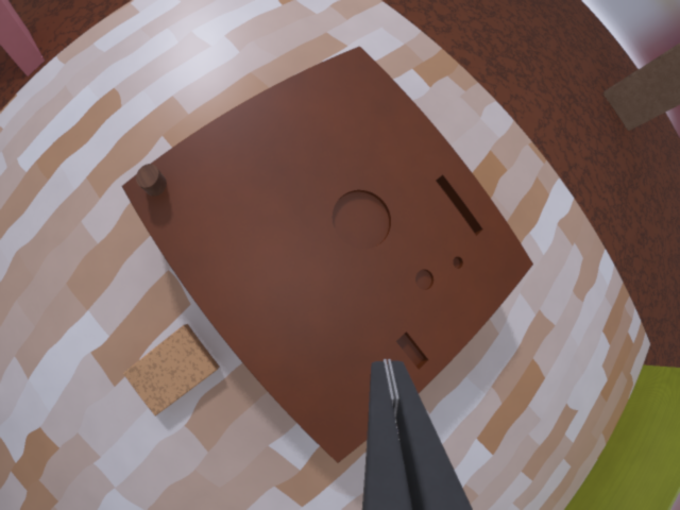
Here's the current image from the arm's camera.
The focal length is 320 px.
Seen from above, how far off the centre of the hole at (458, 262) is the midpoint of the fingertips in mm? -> 84
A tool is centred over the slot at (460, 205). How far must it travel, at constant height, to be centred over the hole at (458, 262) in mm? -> 36
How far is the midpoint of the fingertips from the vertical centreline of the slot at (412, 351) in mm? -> 42
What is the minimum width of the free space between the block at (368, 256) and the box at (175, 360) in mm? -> 25
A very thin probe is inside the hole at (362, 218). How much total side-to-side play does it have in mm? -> 33
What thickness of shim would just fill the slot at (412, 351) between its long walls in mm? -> 8
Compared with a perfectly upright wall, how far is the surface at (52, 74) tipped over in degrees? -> 90
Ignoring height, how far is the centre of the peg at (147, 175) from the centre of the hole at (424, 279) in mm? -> 158
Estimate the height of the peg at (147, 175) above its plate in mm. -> 14
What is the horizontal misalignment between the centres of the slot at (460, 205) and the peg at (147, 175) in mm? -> 178
